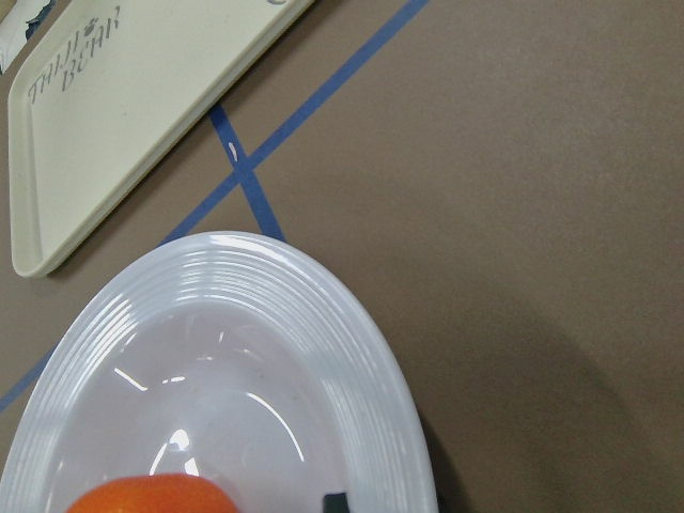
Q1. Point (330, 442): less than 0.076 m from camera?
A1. no

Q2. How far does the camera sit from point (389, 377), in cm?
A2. around 14.2 cm

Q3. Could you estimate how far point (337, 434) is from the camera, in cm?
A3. around 15.0 cm

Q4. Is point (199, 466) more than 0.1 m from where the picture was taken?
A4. yes

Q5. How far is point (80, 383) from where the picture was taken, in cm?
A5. around 22.1 cm

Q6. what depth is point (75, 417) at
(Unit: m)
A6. around 0.219 m

